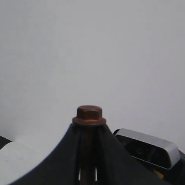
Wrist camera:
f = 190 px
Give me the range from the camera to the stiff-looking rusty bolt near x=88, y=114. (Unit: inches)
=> 4.2 in
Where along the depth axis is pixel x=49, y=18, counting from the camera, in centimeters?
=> 58.7 cm
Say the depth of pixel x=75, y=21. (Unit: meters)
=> 0.572 m
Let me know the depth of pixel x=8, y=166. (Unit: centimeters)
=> 62.6 cm
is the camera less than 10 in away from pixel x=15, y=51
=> No
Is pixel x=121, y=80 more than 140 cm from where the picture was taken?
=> No
